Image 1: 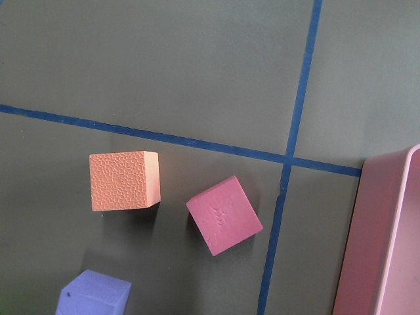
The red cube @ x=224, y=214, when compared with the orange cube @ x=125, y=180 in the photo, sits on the right.
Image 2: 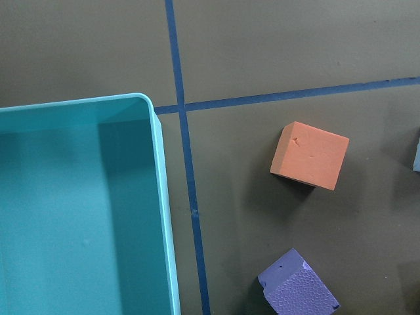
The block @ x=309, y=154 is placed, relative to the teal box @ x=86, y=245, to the right in this shot.
